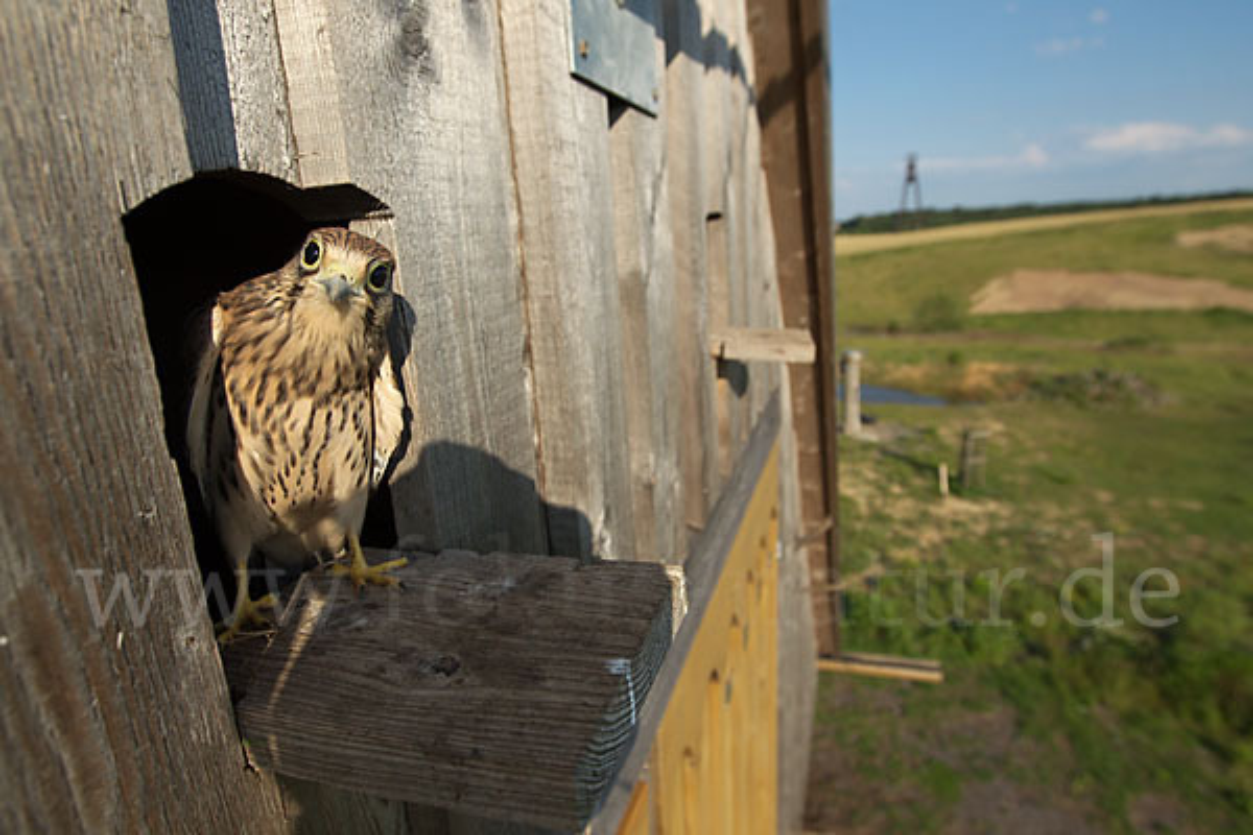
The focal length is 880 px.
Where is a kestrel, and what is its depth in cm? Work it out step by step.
Pixel: (297, 412)
Edges: (264, 621), (331, 228)
Span in pixels = √((331 − 264)² + (621 − 228)²) = 399 px
True span ≈ 24.6 cm
Depth = focal length × true span ÷ span in pixels = 880 × 24.6 ÷ 399 = 54.3 cm
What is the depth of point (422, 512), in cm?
54.7
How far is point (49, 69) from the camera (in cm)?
33.2
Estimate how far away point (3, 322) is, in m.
0.320
